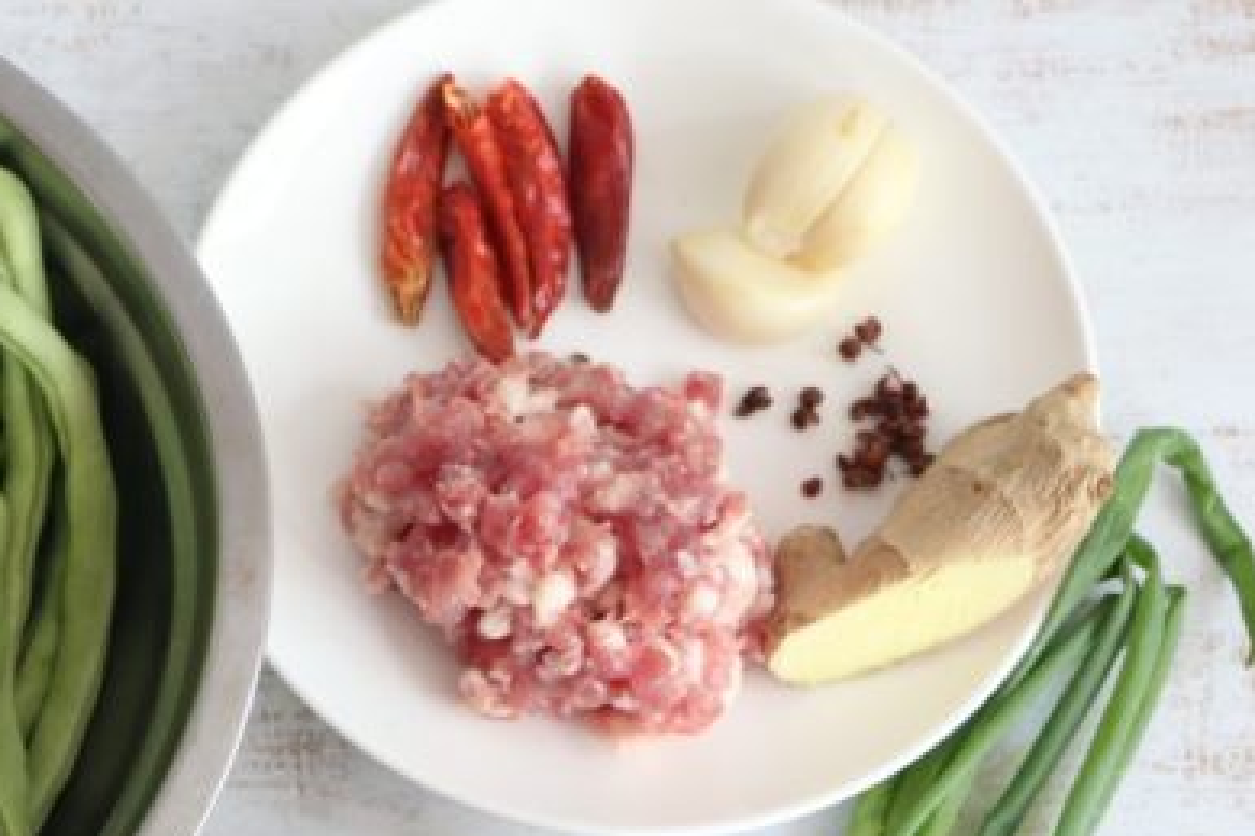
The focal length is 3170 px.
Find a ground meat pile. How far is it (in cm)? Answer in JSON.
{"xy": [566, 540], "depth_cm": 63.1}
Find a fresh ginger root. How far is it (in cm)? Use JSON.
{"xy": [946, 543], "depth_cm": 63.6}
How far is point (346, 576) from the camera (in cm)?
65.8
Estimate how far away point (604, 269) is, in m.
0.67
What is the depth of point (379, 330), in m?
0.68
